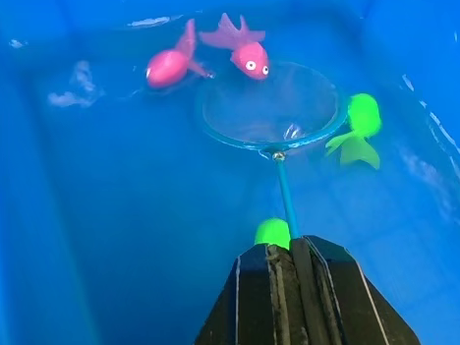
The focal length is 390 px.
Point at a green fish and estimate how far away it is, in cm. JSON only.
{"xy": [365, 120], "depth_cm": 18.1}
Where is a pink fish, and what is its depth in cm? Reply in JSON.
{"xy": [249, 56], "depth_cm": 18.1}
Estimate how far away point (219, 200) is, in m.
0.165
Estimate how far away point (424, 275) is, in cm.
16.0
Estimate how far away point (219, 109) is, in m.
0.179
